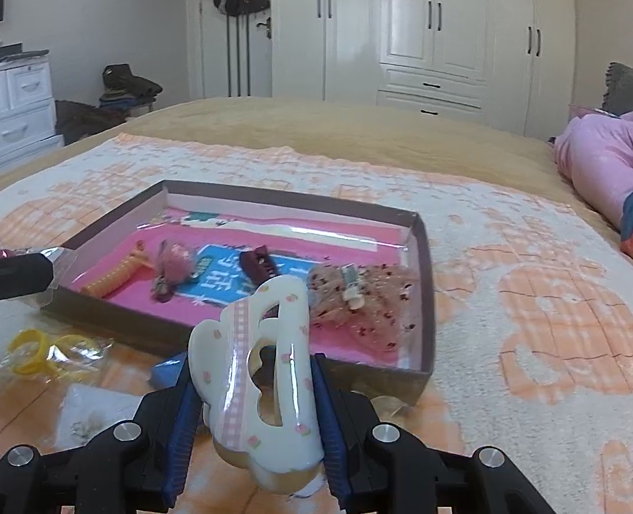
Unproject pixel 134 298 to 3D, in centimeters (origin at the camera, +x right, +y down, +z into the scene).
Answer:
(-14.9, 3.4, 27.0)

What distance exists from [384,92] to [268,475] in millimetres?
2754

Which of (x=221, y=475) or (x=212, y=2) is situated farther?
(x=212, y=2)

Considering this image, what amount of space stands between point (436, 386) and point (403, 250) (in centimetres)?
17.9

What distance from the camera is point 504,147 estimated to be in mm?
1132

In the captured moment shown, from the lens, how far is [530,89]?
2191 millimetres

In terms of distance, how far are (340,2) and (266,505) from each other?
2.844 metres

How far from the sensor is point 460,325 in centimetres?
27.4

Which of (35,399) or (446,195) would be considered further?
(446,195)

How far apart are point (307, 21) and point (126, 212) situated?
258.0 centimetres

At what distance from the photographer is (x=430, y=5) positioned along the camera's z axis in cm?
206.8

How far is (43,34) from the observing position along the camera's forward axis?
133.8 centimetres

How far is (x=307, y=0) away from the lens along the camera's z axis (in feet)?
7.214

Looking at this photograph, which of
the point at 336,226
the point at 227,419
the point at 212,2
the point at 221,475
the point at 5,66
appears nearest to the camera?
the point at 227,419

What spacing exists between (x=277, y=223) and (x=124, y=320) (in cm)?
22.1

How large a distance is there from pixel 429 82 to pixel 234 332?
9.004 ft

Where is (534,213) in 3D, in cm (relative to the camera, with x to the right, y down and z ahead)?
(37.8, -7.7, 54.0)

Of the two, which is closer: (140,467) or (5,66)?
(140,467)

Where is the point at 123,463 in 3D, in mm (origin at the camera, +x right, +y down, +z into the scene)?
(-38, 42, 57)

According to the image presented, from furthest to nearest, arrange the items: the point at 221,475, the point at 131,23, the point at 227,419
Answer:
the point at 131,23
the point at 221,475
the point at 227,419

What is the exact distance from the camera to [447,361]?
240mm

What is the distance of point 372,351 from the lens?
0.241 meters

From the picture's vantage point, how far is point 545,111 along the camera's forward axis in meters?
2.233
